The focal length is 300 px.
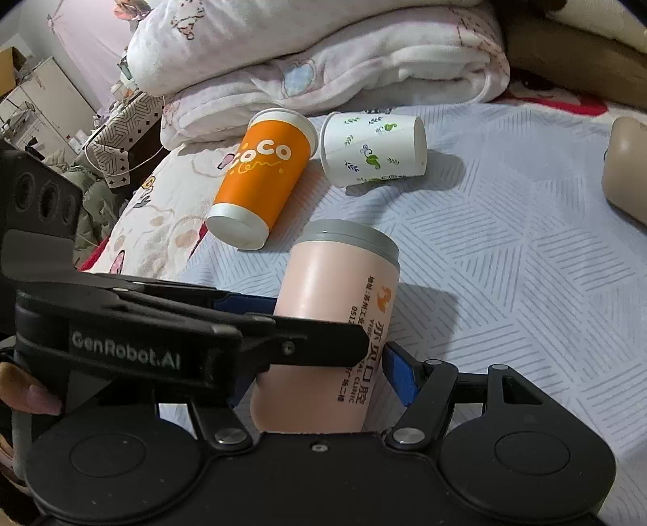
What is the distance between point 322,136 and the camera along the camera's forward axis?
24.0 centimetres

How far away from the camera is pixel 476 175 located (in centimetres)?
22.7

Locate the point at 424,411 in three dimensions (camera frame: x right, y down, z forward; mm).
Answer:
(26, 32, 66)

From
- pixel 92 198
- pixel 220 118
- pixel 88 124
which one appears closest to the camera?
pixel 220 118

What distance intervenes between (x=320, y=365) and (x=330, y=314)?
0.075 feet

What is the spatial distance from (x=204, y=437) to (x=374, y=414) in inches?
5.23

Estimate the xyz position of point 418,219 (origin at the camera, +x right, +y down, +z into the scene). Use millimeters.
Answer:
(80, -49, 228)

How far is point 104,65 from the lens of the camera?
1187mm

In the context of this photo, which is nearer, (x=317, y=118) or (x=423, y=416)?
(x=423, y=416)

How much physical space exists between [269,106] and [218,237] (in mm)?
267

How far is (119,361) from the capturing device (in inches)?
2.68

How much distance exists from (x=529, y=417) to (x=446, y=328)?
4.90 inches

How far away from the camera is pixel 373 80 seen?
1.028 feet

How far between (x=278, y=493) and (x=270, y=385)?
7.9cm

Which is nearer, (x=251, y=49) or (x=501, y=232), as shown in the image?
(x=501, y=232)

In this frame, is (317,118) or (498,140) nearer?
(498,140)

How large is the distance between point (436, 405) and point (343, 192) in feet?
0.811

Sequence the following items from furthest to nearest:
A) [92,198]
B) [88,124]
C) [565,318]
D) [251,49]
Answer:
[88,124] → [92,198] → [251,49] → [565,318]

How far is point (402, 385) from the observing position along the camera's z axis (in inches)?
4.09

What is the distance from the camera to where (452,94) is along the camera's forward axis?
287 mm

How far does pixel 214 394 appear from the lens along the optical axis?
78 mm

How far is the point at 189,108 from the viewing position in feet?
1.448

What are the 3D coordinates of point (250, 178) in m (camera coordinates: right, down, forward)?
(-0.061, -0.092, 0.256)
